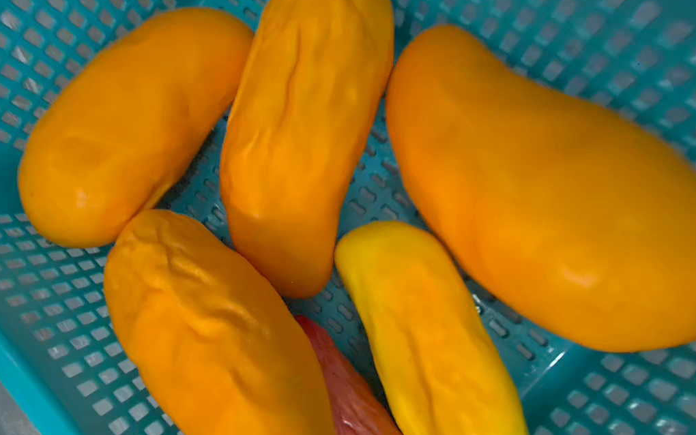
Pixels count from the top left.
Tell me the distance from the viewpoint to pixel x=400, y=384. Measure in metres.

About 0.205 metres.

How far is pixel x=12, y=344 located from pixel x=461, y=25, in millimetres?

About 239 millimetres.

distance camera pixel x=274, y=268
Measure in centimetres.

About 21.7 centimetres.

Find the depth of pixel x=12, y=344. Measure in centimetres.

About 16.4 centimetres.

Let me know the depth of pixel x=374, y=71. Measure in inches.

About 8.6 inches.

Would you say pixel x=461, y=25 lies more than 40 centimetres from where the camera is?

Nope.

